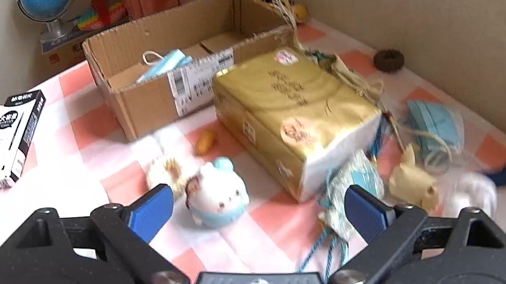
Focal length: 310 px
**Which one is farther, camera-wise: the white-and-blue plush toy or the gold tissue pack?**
The gold tissue pack.

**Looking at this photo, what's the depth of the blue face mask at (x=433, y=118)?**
27.7 cm.

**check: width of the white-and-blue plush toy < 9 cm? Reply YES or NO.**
YES.

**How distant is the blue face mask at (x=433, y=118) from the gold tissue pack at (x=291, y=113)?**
15.3 cm.

